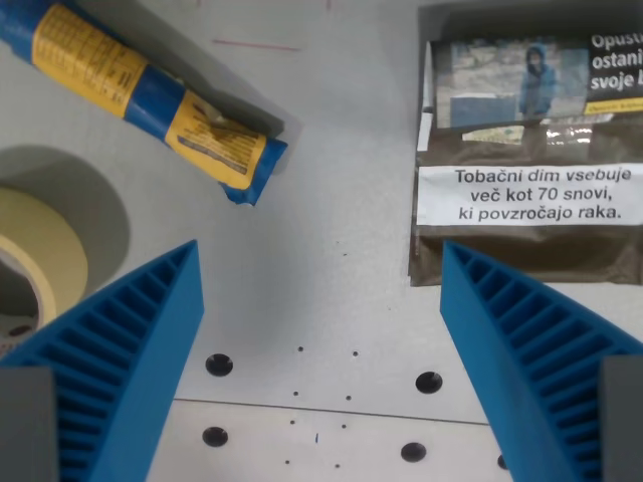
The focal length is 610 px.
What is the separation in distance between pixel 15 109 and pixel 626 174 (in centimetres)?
33.6

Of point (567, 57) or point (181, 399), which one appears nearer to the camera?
point (567, 57)

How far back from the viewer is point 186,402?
413 millimetres

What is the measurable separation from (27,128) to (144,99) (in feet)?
0.273

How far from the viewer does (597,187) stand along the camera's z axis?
34.6cm

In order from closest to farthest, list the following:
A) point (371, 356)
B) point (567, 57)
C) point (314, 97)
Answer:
point (567, 57), point (314, 97), point (371, 356)

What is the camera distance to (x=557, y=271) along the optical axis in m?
0.366

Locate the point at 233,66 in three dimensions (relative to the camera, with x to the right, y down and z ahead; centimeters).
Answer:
(-4.8, -9.5, 32.0)

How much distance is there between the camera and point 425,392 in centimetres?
41.1

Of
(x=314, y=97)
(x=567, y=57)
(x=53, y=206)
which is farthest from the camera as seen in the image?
(x=53, y=206)

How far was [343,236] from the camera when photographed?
0.361 metres

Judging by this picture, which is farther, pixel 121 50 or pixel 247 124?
pixel 247 124

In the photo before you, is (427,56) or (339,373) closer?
(427,56)

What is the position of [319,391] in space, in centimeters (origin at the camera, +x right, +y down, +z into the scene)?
(-0.3, 9.7, 41.0)

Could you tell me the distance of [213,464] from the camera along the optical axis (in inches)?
17.25

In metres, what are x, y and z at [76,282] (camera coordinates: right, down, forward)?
(-0.142, 0.020, 0.351)

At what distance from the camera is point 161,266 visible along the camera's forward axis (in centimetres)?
14.0

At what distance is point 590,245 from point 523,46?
0.133 metres

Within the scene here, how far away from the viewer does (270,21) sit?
31.0 cm

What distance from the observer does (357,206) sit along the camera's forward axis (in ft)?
1.159

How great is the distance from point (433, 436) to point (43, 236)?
28.4 centimetres

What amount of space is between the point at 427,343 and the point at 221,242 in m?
0.148

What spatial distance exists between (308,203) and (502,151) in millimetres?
111
